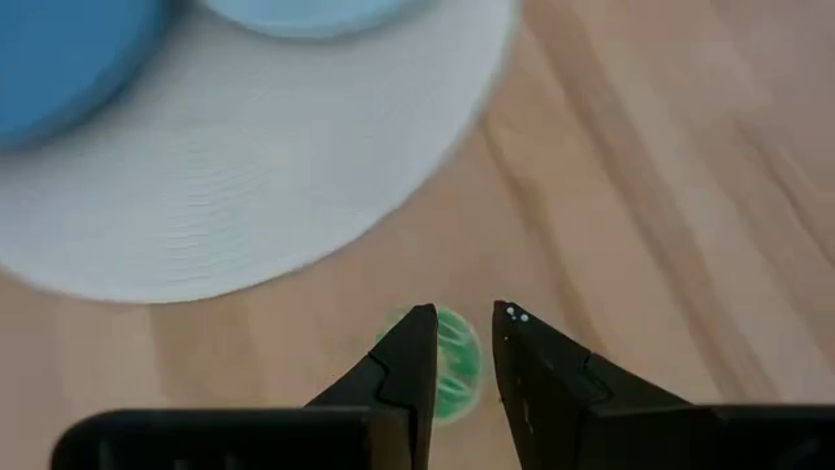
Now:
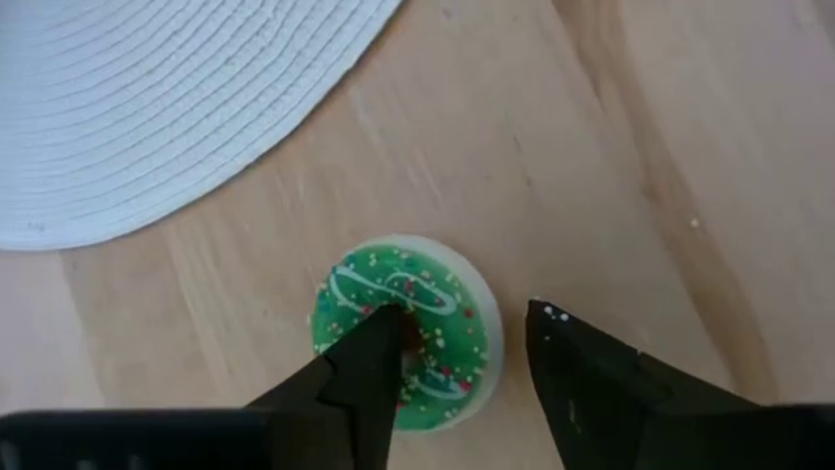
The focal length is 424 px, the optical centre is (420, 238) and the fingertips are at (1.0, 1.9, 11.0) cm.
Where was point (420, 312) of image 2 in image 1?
[443, 341]
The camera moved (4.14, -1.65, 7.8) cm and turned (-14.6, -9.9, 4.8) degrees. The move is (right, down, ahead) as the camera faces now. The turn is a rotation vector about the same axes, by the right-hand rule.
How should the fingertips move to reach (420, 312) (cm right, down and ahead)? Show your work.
In image 1: (443, 341)
Lens distortion: small
With the camera's turn undone = (443, 341) rotated by (14.6, 9.9, -4.8) degrees = (521, 227)
Parallax in x = 521 - 420 = 101 px
Pixels from centre = 521 - 420 = 101 px
Depth = (focal length × move right - pixels from centre × move ahead) / parallax = (424 × 4.14 - 101 × 7.8) / 101 = (1755.36 - 787.8) / 101 = 967.56 / 101 = 9.6 cm
Right of the camera = (x - centre x) × depth / focal length = (420 - 420) × 9.6 / 424 = 0.0 cm
Down from the camera = (y - centre y) × depth / focal length = (312 - 238) × 9.6 / 424 = 1.7 cm
Offset = (right, down, depth) - fingertips = (0.0, 1.7, 9.6) - (1.0, 1.9, 11.0) = (-1.0, -0.2, -1.4) cm
Is that point where the fingertips would close? yes
